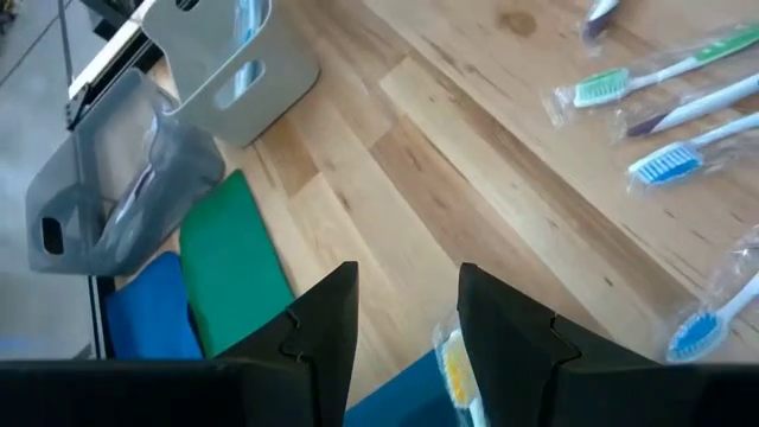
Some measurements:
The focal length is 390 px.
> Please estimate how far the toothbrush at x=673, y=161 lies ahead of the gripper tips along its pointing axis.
Roughly 11.4 centimeters ahead of the tips.
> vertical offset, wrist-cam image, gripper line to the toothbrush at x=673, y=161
Around 1.2 centimeters up, I think.
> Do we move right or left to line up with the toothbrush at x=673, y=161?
From what I can see, right.
